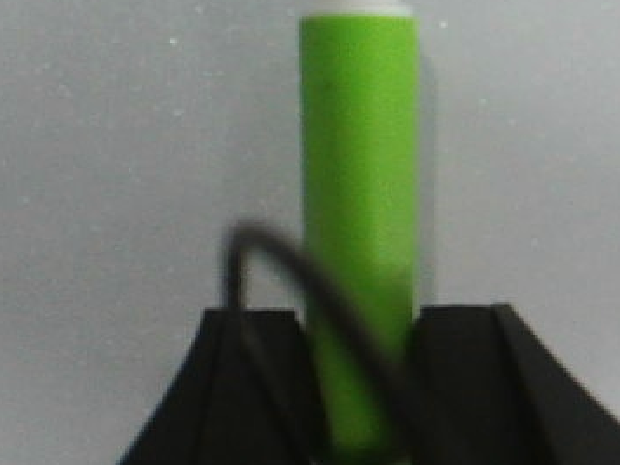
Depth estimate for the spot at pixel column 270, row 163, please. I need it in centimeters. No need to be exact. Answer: 14
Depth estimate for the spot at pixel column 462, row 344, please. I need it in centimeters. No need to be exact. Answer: 11
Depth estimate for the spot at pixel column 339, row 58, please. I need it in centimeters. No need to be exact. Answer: 11
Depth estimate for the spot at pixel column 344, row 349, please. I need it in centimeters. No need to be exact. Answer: 11
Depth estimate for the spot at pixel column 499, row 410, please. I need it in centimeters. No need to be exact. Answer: 10
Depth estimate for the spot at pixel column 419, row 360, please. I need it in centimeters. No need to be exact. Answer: 11
